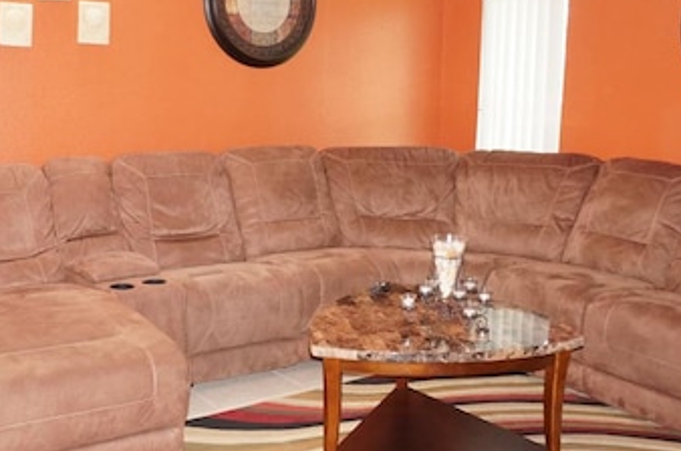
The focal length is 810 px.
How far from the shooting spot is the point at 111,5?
14.0 ft

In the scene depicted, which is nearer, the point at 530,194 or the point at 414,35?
the point at 530,194

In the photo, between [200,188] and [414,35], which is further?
[414,35]

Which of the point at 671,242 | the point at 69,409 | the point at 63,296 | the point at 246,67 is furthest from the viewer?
the point at 246,67

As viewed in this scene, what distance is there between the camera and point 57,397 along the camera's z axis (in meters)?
2.55

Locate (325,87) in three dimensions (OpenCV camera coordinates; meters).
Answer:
(-0.10, -0.89, 5.22)

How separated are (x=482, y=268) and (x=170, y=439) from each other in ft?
6.60

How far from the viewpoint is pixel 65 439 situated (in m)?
2.59

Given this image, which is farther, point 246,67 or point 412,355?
point 246,67

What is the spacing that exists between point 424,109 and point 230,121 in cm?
158

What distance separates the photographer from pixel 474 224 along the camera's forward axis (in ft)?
15.5

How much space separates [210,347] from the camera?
365 cm

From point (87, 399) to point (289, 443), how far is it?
843 mm

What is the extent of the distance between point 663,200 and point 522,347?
1712 mm

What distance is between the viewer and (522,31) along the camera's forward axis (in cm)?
525

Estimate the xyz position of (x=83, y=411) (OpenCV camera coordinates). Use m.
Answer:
(-0.84, 0.61, 2.61)

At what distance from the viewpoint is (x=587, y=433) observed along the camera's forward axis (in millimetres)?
3328

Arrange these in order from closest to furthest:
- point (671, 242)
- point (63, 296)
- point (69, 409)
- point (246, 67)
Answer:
point (69, 409)
point (63, 296)
point (671, 242)
point (246, 67)

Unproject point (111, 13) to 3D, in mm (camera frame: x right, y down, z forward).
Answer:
(-1232, -1144, 4261)

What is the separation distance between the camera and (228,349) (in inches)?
147

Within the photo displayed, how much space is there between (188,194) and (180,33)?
99cm

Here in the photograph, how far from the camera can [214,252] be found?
13.8ft

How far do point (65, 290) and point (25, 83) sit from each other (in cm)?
125
